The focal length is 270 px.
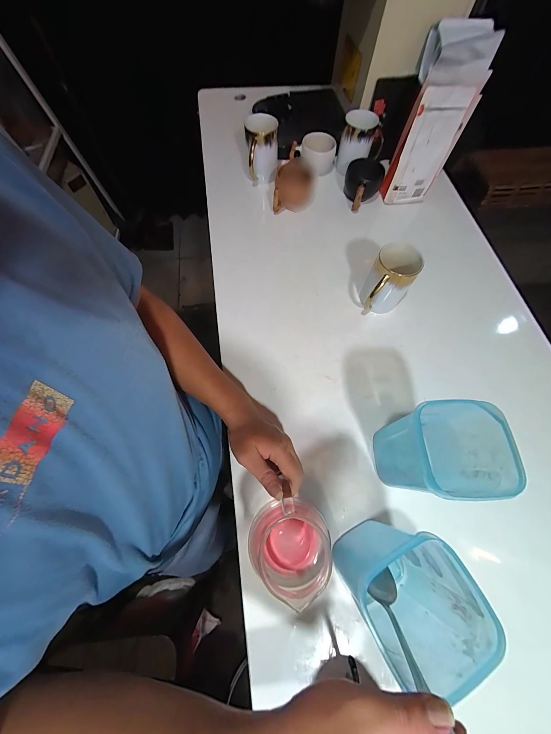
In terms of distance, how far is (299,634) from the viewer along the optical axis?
324mm

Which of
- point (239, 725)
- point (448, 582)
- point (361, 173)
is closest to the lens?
point (239, 725)

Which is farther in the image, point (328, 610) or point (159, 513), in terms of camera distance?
point (328, 610)

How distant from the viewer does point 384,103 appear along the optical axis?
58.8 centimetres

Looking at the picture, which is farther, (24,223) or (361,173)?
(361,173)

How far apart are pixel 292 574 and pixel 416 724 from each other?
186 millimetres

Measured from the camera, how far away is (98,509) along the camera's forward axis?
0.666 ft

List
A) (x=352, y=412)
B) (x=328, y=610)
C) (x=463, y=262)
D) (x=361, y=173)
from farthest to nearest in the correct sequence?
(x=463, y=262) > (x=361, y=173) > (x=352, y=412) > (x=328, y=610)

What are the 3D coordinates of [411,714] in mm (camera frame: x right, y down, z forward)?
(92, 235, 182)

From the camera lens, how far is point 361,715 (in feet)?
0.595

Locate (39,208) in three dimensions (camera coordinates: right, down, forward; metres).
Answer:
(-0.160, -0.107, 0.182)

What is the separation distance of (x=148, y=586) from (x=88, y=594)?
46.22 inches

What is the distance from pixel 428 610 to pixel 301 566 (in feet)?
0.476

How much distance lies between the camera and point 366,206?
64.2cm

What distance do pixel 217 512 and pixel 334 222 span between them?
704 millimetres

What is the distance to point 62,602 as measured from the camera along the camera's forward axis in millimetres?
184

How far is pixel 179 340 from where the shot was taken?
373 millimetres

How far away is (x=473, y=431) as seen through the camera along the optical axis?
32.6 cm

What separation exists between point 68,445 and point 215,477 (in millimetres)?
284

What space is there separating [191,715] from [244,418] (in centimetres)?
25.1

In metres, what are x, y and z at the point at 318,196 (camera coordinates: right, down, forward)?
(0.106, -0.422, 0.667)

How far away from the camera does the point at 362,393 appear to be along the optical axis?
45.1cm

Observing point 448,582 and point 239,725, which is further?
point 448,582
